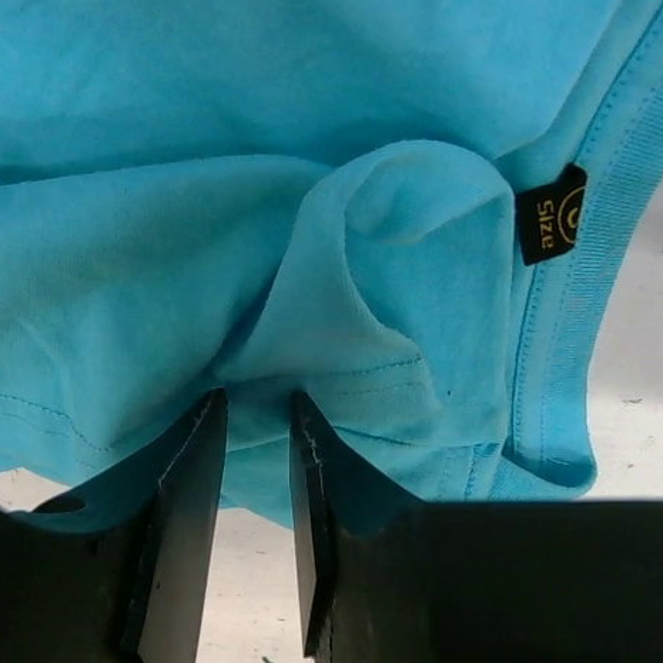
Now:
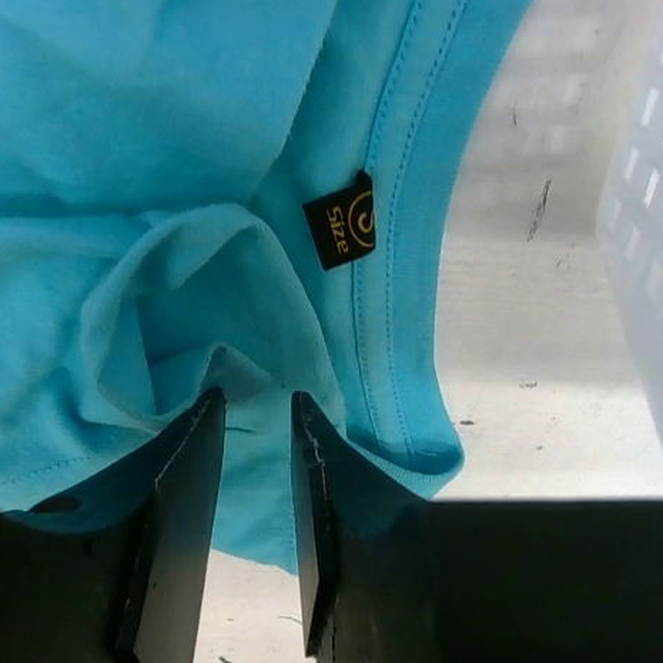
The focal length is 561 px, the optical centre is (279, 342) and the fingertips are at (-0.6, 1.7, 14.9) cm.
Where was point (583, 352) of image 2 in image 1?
out of view
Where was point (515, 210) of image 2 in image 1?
[657, 220]
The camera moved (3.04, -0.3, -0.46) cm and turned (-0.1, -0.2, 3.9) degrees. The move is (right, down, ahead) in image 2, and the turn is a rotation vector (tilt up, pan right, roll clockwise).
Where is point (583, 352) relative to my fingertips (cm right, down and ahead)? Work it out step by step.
Match in image 1: out of view, so can't triangulate
Estimated depth ≈ 15.9 cm
Right of the camera = (x - centre x) × depth / focal length = (583 - 279) × 15.9 / 561 = 8.6 cm
Down from the camera = (y - centre y) × depth / focal length = (352 - 342) × 15.9 / 561 = 0.3 cm
From the fingertips = (right, down, depth) - fingertips = (8.6, 0.3, 15.9) - (-0.6, 1.7, 14.9) = (9.2, -1.4, 1.0) cm
Would closing now pinch that exact spot? no
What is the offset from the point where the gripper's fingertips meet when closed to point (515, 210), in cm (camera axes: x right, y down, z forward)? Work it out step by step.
Match in image 1: (657, 220)
Lens distortion: small
With the camera's turn undone = (657, 220) rotated by (0.1, 0.2, -3.9) degrees = (651, 193)
Disparity in x = 651 - 515 = 136 px
Pixels from centre = 651 - 279 = 372 px
Depth = (focal length × move right - pixels from centre × move ahead) / disparity = (561 × 3.04 - 372 × (-0.46)) / 136 = (1705.44 - (-171.12)) / 136 = 1876.56 / 136 = 13.8 cm
Right of the camera = (x - centre x) × depth / focal length = (515 - 279) × 13.8 / 561 = 5.8 cm
Down from the camera = (y - centre y) × depth / focal length = (210 - 342) × 13.8 / 561 = -3.2 cm
From the fingertips = (right, down, depth) - fingertips = (5.8, -3.2, 13.8) - (-0.6, 1.7, 14.9) = (6.4, -4.9, -1.1) cm
Would closing now pinch that exact spot? no
